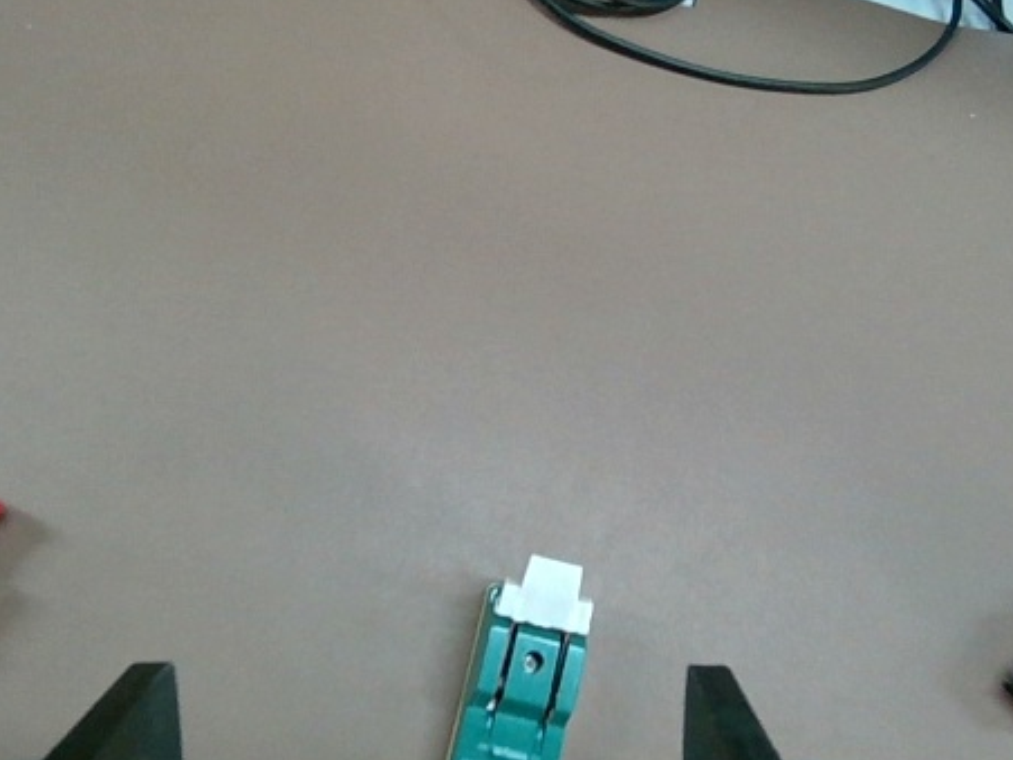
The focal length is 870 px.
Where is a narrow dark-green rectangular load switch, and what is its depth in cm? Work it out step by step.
Position in the image: (530, 651)
Opposite edges: (458, 718), (563, 742)
Apparent size = √((563 − 458)² + (742 − 718)²) = 108 px
Actual size ≈ 4.4 cm
Distance = focal length × actual size ÷ apparent size = 870 × 4.4 ÷ 108 = 35.4 cm
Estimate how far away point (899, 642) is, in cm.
41.5
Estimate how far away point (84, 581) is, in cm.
38.1
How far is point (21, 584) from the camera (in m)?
0.377
